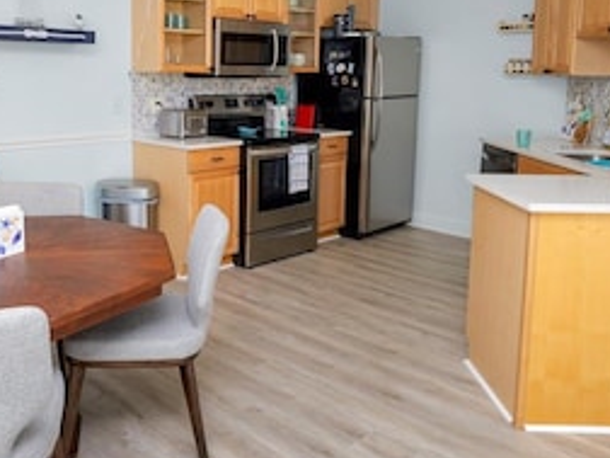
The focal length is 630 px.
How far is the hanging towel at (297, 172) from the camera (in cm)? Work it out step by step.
Opposite edges: (298, 144), (298, 194)
Physical size ≈ 37.4 cm
Size in pixels = 194 - 144 = 50 px
Depth = focal length * physical size / size in pixels = 630 * 37.4 / 50 = 471.2 cm
